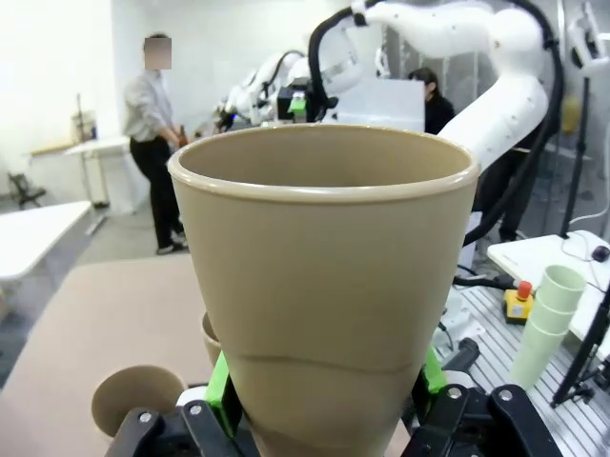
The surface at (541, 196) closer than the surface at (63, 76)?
yes
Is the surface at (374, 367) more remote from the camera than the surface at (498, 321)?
no
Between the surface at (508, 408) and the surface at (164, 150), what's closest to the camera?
the surface at (508, 408)
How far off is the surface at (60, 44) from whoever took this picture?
321 cm
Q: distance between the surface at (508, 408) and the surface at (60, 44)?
516 cm
